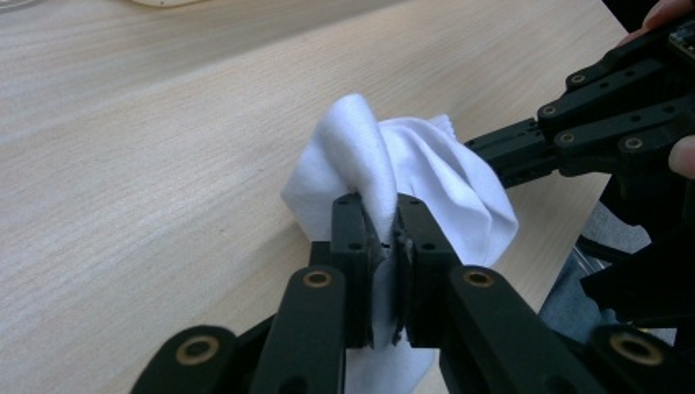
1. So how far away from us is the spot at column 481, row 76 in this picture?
24.7 cm
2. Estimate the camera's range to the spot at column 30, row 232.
10.7 cm
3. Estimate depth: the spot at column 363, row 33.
20.7 cm
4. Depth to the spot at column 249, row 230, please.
13.7 cm
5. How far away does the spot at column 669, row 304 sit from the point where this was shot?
36.2 cm
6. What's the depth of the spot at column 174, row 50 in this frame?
14.9 cm
